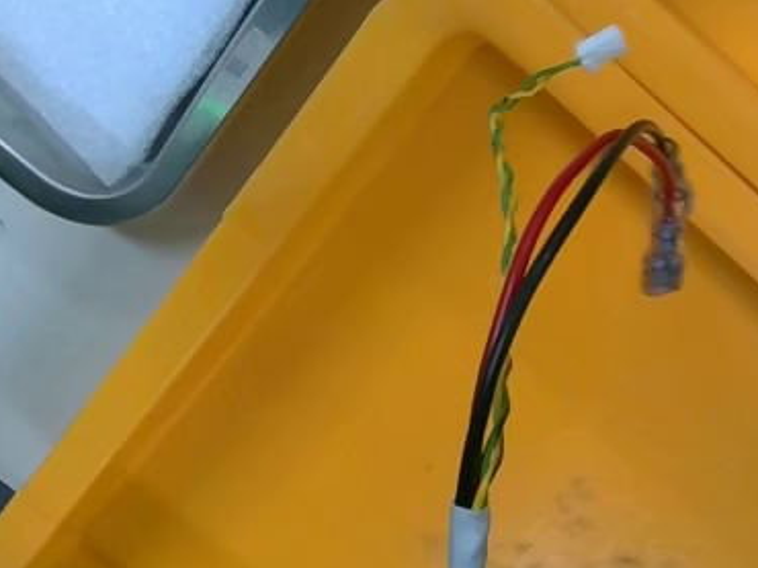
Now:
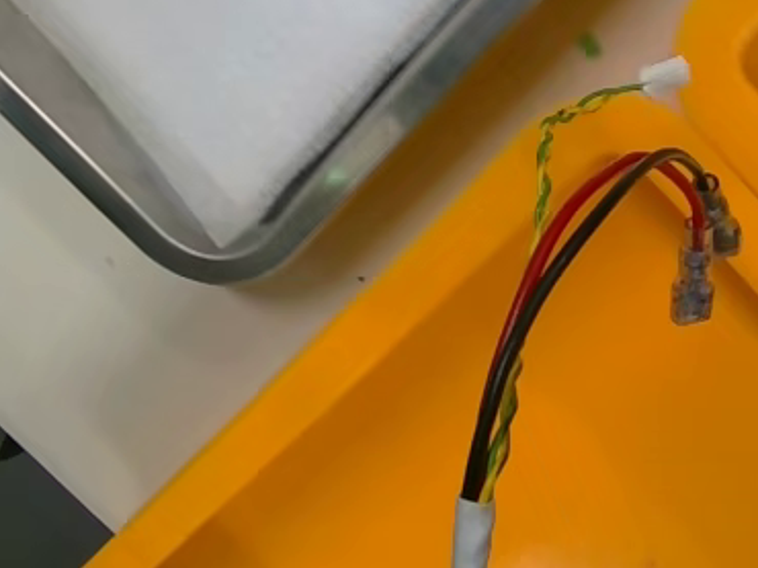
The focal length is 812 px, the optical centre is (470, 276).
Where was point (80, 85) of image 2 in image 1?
out of view
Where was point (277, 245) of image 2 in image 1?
[157, 177]
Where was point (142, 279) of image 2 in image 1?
[36, 237]
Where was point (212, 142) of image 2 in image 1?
[87, 82]
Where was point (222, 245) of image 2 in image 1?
[110, 183]
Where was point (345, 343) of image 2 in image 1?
[220, 259]
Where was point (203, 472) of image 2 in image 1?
[95, 413]
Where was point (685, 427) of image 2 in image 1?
[597, 335]
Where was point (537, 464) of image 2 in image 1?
[454, 389]
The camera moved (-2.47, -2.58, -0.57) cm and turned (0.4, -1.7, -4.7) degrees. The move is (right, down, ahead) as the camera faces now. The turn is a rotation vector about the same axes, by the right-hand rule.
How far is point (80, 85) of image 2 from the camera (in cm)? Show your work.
Same point in image 1: out of view, so can't triangulate
Depth ≈ 27.4 cm
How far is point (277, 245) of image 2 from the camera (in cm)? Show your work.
Same point in image 1: (157, 177)
Lens distortion: small
Corrected for the turn = (157, 177) rotated by (-0.4, 1.7, 4.7) degrees = (193, 160)
Disparity in y = 160 - 245 = -85 px
Pixels from centre = 160 - 276 = -116 px
Depth = (focal length · move down - pixels from centre · move ahead) / disparity = (812 · (-2.58) - (-116) · (-0.57)) / (-85) = (-2094.96 - 66.12) / (-85) = -2161.08 / (-85) = 25.4 cm
